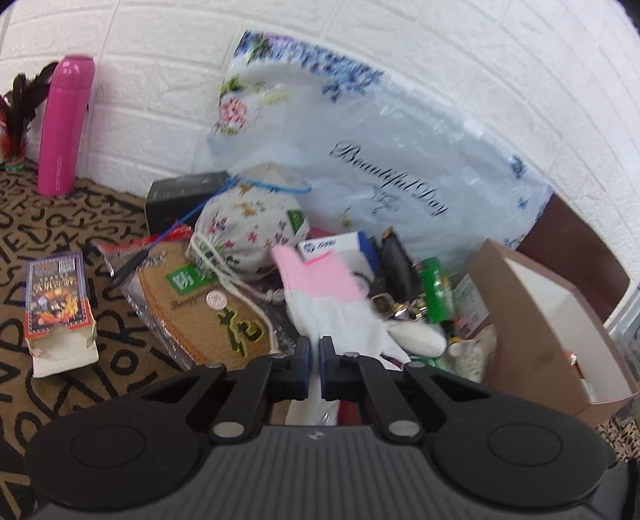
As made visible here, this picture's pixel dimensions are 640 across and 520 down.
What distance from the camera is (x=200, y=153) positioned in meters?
0.343

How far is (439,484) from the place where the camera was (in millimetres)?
40

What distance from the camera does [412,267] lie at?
0.308 metres

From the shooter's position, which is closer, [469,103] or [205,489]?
[205,489]

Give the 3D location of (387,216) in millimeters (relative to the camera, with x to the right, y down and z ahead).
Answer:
(95, -72, 380)

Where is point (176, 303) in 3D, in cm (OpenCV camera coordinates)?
(-9.8, 2.3, 19.2)

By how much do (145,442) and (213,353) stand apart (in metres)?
0.137

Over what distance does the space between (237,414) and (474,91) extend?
16.73 inches

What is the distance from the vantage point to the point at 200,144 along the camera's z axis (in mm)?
338

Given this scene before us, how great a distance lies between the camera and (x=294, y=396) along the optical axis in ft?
0.312

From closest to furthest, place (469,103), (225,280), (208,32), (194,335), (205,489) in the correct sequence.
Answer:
(205,489), (194,335), (225,280), (208,32), (469,103)

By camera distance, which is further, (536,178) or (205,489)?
(536,178)

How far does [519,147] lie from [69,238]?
23.37 inches

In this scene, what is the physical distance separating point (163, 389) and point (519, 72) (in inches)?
19.53

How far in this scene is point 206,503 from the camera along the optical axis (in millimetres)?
36

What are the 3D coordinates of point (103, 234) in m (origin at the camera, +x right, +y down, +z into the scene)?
(-0.234, -0.040, 0.266)

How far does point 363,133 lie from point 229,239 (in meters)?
0.206

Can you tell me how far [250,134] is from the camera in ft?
1.064

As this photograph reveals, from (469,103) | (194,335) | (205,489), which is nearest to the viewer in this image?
(205,489)

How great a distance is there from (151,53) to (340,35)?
0.240 meters

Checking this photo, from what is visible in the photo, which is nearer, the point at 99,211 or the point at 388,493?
the point at 388,493

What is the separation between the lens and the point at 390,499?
0.039m

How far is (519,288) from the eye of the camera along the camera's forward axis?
0.279 m
